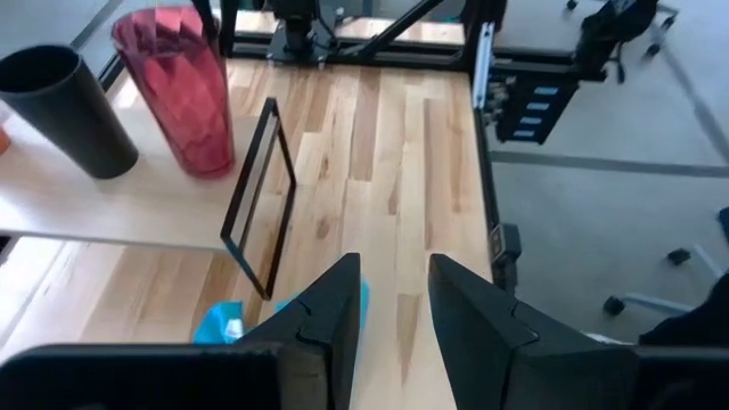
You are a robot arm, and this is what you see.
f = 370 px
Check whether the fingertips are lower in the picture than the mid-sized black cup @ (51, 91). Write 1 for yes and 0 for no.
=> 1.
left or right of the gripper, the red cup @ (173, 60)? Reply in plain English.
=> Aligning the TCP with the red cup @ (173, 60) requires a shift to the left.
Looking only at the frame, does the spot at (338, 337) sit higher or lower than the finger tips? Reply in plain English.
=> In the frame, the spot at (338, 337) appears lower than the finger tips.
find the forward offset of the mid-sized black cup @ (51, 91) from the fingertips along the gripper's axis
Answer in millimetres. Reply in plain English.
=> In the gripper's forward direction, the gap from the tips to the mid-sized black cup @ (51, 91) measures 245 millimetres.
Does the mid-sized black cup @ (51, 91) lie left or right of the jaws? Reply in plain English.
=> With the gripper as reference, the mid-sized black cup @ (51, 91) sits to the left.
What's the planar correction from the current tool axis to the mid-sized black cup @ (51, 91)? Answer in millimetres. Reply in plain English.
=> Aligning the claw with the mid-sized black cup @ (51, 91) in the gripper's frame takes 293 millimetres left and 42 millimetres up.
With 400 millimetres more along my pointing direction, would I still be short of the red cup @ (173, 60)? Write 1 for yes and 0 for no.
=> 0
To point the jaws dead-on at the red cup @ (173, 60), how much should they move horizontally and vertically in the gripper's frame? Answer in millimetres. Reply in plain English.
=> Aligning the claw with the red cup @ (173, 60) in gripper coordinates takes 170 millimetres left and 66 millimetres up.
